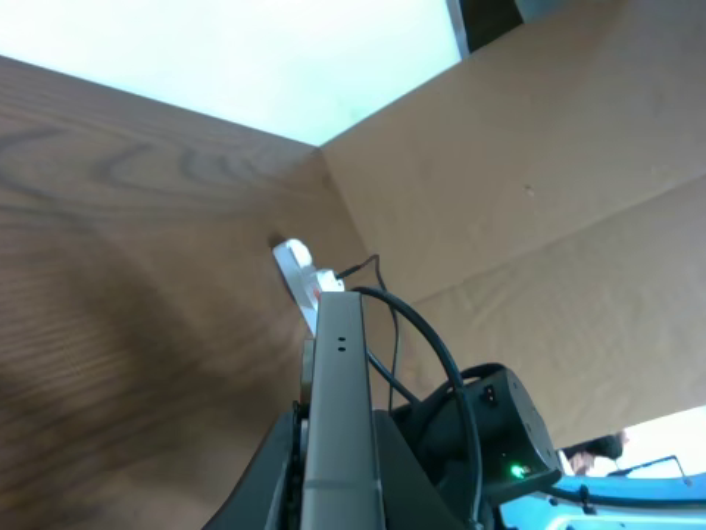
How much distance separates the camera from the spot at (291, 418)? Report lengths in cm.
about 8.7 cm
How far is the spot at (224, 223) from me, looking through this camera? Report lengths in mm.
about 596 mm
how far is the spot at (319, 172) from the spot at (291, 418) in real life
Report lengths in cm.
about 98.1 cm
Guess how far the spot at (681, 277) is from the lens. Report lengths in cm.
about 89.6 cm
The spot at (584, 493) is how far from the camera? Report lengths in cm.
about 31.7 cm
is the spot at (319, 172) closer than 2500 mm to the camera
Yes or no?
yes
